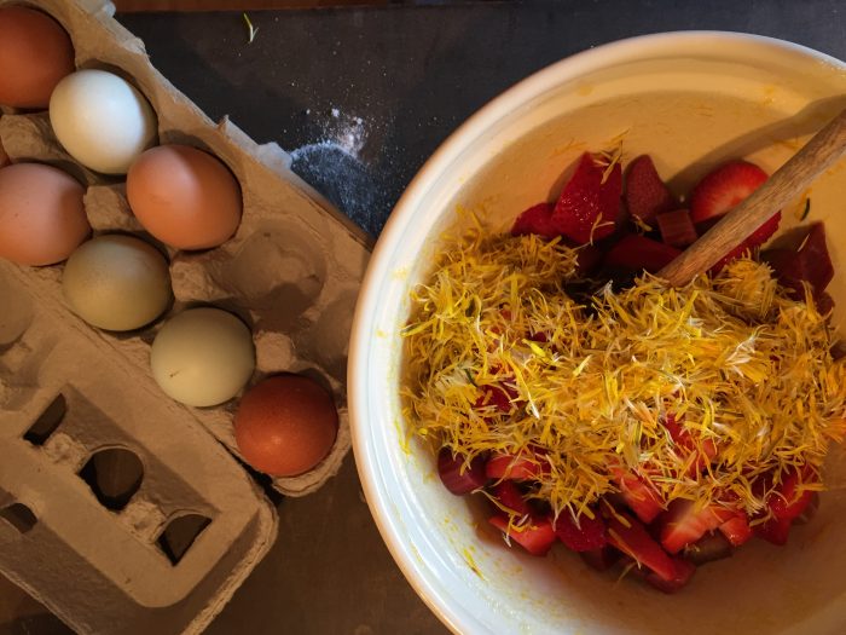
At what distance from the camera does the egg located at 184,196 appear? Measure in cm. Leave out the unit.
41.2
What's the depth of the white egg located at 102,120 in this frame? Measure in cm. Leave out the unit.
41.7
I need the width of the cream colored egg located at 116,282. Measure in cm. Leave out the unit.
4.0
Jaw opening for the egg located at 184,196? Measure in cm. Leave out the unit.
4.1
The strawberry slice with red skin located at 589,202: how wide? Measure in cm. Leave out the unit.
2.4
check: width of the white egg located at 102,120 < 10 centimetres? Yes or no?
yes
